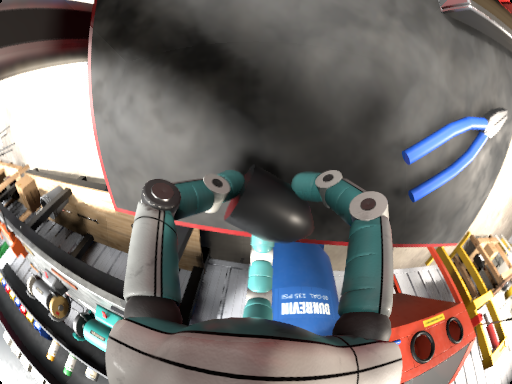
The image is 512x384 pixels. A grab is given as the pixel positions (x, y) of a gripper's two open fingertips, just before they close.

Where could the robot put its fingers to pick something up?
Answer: [[458, 102], [461, 172]]

